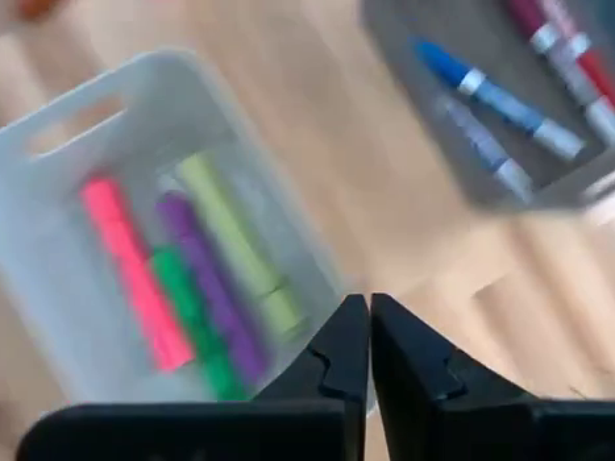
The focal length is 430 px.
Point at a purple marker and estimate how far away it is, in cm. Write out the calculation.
Position in the image: (231, 318)
Edges: (165, 192), (260, 376)
Size in pixels = sqrt((260 - 165)^2 + (376 - 192)^2) = 207 px
Actual size: about 12.5 cm
Depth = focal length * actual size / size in pixels = 430 * 12.5 / 207 = 26.0 cm
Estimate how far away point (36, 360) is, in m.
0.259
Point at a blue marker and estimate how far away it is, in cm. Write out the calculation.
Position in the image: (464, 78)
Edges: (416, 47), (578, 151)
Size in pixels = sqrt((578 - 416)^2 + (151 - 47)^2) = 193 px
Actual size: about 13.1 cm
Depth = focal length * actual size / size in pixels = 430 * 13.1 / 193 = 29.2 cm
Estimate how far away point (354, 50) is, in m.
0.293
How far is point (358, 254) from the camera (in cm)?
27.8
